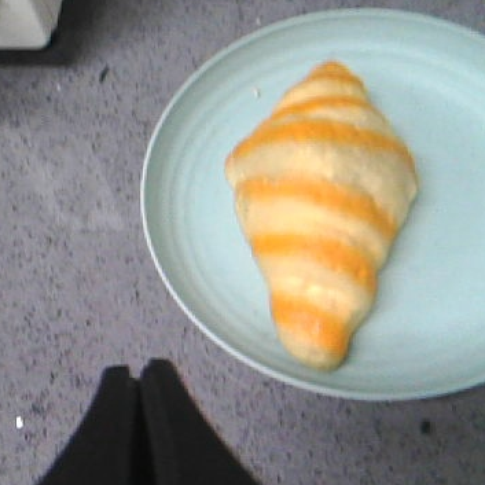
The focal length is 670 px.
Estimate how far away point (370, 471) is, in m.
0.278
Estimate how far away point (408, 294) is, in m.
0.303
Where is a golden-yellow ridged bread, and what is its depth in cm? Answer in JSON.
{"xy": [322, 177], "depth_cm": 28.4}
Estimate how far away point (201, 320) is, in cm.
28.9
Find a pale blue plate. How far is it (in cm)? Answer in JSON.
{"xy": [480, 276], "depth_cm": 30.0}
